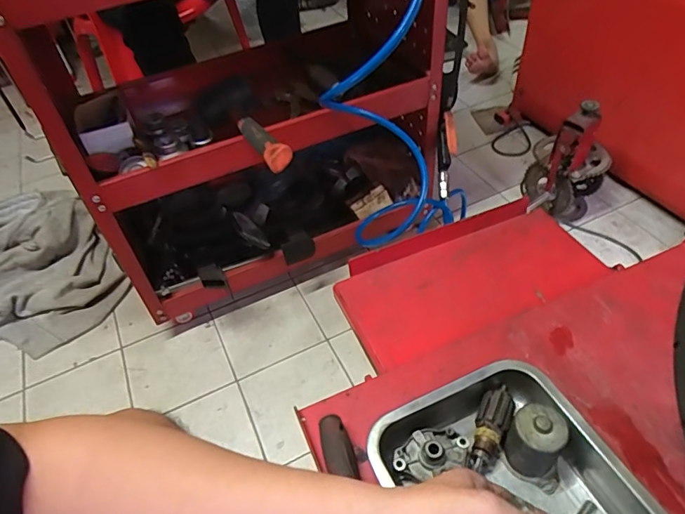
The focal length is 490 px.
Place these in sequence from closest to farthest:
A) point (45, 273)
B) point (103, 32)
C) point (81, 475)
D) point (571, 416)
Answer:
point (81, 475) < point (571, 416) < point (45, 273) < point (103, 32)

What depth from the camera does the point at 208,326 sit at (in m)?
1.072

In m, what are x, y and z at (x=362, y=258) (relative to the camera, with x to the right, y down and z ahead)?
(0.029, 0.003, 0.713)

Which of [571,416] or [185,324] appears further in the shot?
[185,324]

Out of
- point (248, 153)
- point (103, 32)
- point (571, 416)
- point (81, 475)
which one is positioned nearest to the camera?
point (81, 475)

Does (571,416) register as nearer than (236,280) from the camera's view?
Yes

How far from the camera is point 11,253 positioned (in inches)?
47.90

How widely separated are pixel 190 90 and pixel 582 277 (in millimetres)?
940

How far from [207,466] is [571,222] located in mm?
1153

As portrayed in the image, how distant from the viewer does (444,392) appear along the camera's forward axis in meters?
0.526

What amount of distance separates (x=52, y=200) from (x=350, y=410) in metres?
1.088

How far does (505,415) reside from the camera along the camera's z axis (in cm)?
51.3

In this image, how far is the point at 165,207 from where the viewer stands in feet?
3.893

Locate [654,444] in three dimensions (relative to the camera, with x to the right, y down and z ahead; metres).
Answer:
(0.327, 0.196, 0.511)

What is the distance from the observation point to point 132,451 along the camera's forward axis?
30.9 centimetres

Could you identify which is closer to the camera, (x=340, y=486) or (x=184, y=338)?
(x=340, y=486)

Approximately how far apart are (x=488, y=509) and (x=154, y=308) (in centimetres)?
84.7

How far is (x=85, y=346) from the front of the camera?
1069 millimetres

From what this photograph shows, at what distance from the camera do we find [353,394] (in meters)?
0.577

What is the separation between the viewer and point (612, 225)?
3.913 ft

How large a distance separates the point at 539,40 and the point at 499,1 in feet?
2.387

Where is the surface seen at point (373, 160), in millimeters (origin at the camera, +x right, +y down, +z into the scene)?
(73, -229, 1158)

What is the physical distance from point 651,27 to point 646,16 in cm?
3.2
